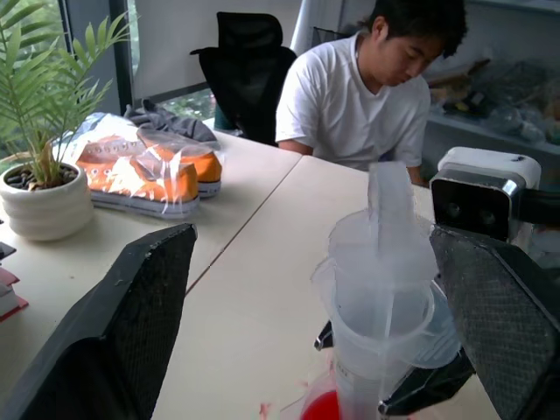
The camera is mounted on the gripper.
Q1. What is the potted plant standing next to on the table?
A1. Orange items in clear plastic bags

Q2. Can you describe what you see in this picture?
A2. Black gripper fingers are around a translucent plastic object above a pale table, with a potted plant, bagged orange items and a person in a white T-shirt looking down in the background.

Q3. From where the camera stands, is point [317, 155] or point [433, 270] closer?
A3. It looks like point [433, 270] is nearer.

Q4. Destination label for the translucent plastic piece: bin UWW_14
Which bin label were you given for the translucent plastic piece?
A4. UWW_14

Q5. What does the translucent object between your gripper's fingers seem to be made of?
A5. Translucent plastic

